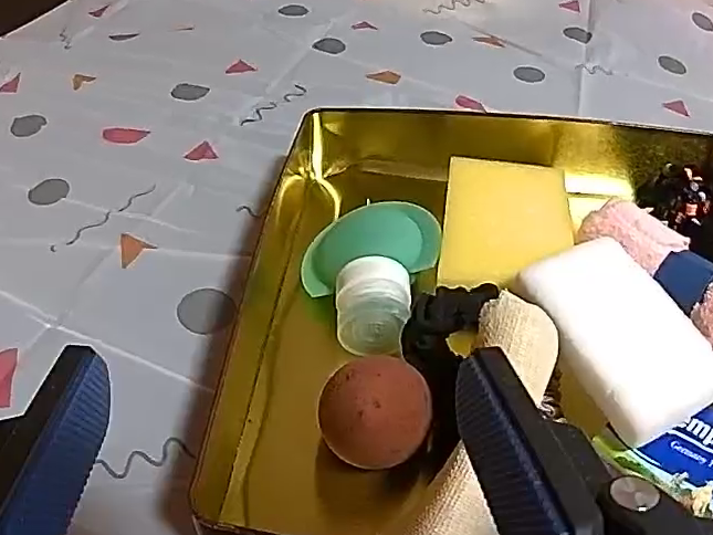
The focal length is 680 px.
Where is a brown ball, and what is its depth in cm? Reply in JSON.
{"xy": [375, 411], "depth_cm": 23.1}
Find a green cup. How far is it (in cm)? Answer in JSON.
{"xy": [375, 254], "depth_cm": 32.2}
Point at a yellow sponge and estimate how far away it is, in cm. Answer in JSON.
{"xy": [502, 216], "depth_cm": 33.7}
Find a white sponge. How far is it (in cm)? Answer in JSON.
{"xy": [624, 337], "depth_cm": 24.7}
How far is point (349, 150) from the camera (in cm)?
43.0
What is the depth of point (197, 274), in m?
0.37
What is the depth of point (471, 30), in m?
0.62
